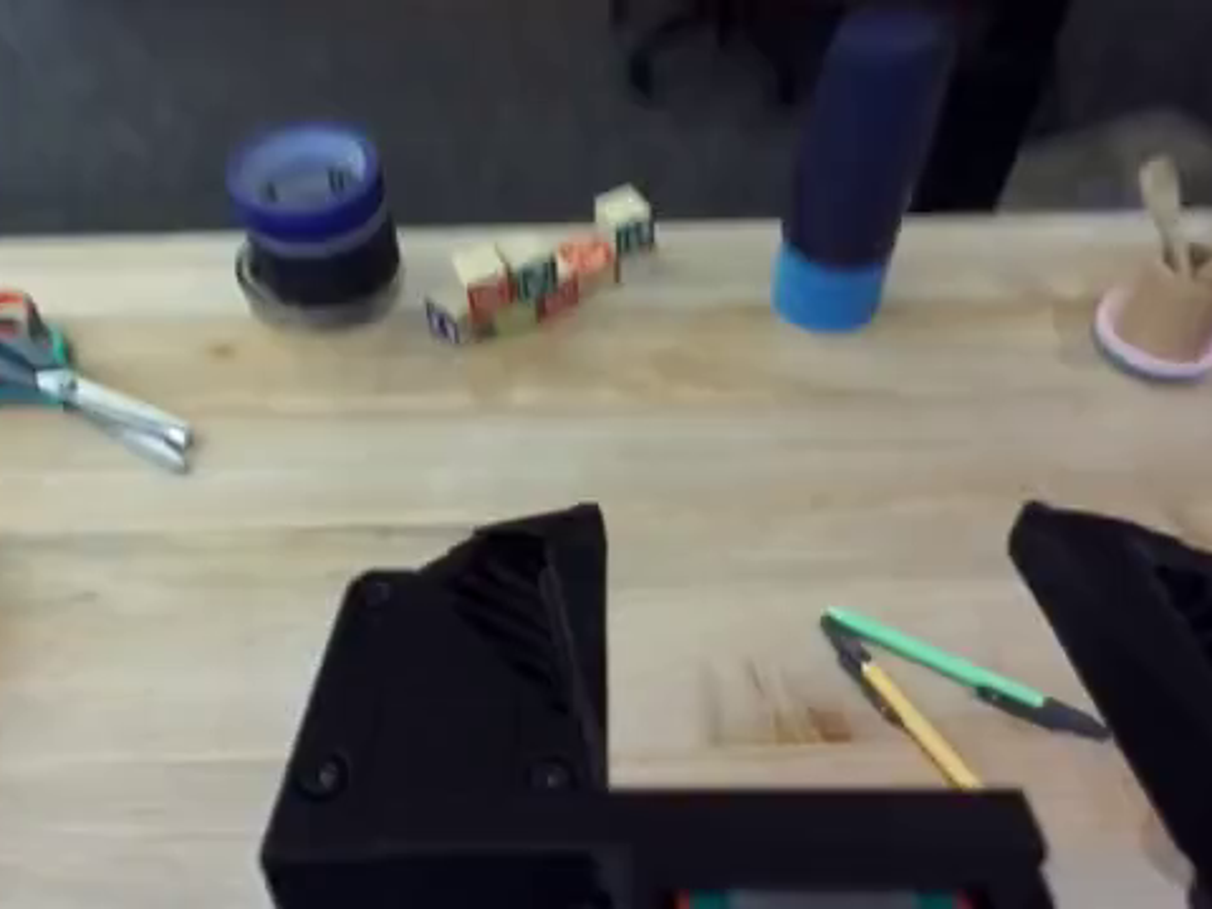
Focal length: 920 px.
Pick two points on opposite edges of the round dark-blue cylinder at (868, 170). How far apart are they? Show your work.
True size ~ 7.0 cm
Endpoints: (799, 148), (912, 184)
Size in pixels = sqrt((912 - 799)**2 + (184 - 148)**2) = 119 px
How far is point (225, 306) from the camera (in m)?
0.655
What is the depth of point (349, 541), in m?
0.535
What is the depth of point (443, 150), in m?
2.252
